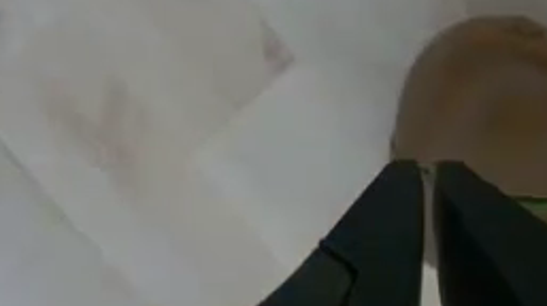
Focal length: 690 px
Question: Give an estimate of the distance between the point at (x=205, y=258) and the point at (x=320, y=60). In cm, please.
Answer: 7.4cm

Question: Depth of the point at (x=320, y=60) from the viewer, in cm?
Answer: 19.6cm.

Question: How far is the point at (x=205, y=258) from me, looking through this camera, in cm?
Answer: Approximately 22.6cm.

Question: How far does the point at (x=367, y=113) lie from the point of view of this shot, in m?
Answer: Roughly 0.196m from the viewpoint.

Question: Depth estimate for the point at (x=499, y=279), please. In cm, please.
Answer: 7.0cm from the camera.

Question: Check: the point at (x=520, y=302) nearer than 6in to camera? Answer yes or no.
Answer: yes

